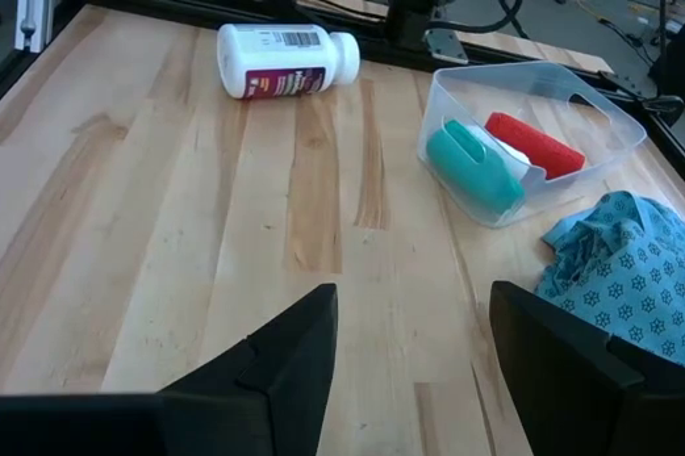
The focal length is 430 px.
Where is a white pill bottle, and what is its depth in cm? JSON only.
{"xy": [282, 59], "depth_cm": 39.7}
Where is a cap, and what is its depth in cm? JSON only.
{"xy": [342, 38], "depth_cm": 43.8}
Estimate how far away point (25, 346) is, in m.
0.232
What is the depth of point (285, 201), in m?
0.351
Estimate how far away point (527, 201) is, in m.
0.393
